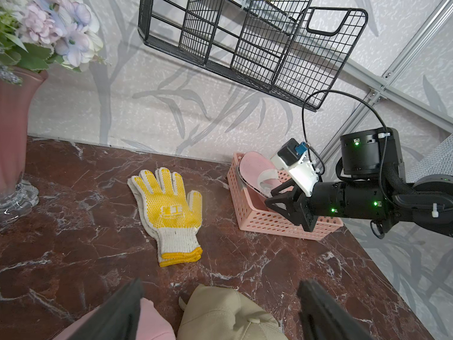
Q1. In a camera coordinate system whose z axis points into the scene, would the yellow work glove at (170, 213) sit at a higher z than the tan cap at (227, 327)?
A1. Yes

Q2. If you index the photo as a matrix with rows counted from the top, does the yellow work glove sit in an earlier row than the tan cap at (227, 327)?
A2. Yes

